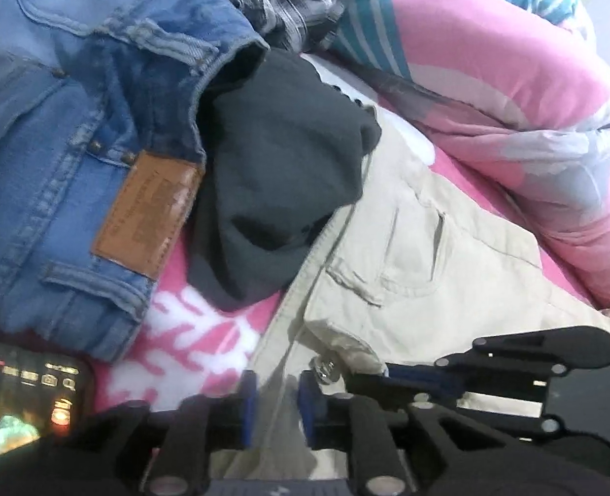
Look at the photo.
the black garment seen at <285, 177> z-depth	17.8 cm
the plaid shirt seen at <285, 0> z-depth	26.7 cm
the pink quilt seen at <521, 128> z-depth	40.1 cm
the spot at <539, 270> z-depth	35.6 cm
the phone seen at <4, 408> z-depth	9.8 cm
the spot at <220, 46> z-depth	15.4 cm
